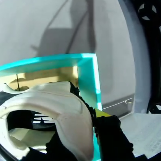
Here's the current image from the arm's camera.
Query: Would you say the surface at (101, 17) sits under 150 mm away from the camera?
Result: No.
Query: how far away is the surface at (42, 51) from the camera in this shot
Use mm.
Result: 231 mm.
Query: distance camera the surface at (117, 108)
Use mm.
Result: 316 mm.
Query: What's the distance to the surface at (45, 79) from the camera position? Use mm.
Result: 241 mm.
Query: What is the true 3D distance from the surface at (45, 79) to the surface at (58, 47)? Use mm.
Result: 110 mm.
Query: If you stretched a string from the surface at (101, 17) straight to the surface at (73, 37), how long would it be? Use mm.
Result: 170 mm.
